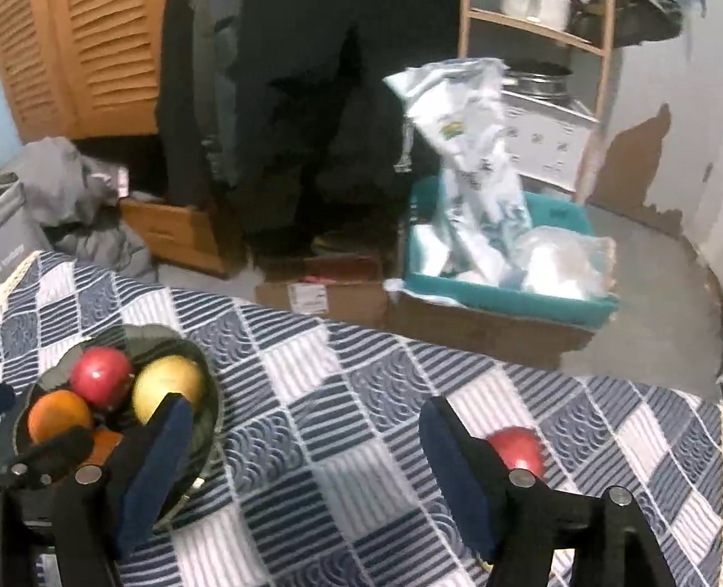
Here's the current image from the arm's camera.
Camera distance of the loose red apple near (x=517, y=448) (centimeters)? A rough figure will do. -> Approximately 27 cm
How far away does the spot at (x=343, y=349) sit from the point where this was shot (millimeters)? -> Approximately 377 mm
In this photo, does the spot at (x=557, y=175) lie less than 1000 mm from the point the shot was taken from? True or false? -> True
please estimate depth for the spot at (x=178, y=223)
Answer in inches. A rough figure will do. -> Approximately 33 in
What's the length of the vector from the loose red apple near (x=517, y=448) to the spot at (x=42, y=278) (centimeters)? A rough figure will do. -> Approximately 67 cm
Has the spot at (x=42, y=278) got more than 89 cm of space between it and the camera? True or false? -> False
